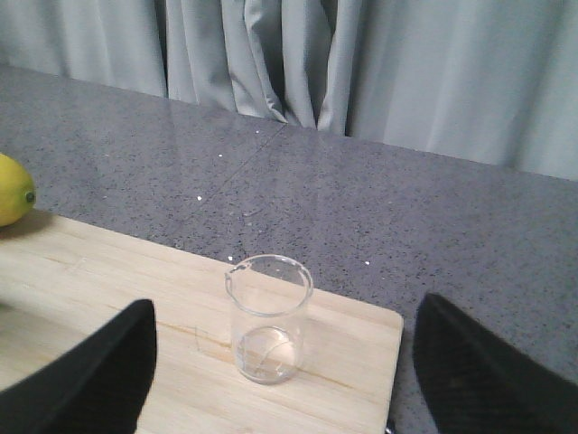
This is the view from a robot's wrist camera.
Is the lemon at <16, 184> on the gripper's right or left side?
left
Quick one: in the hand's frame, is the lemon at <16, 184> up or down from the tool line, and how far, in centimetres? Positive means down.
3.4
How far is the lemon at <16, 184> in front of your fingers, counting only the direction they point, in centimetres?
23.4
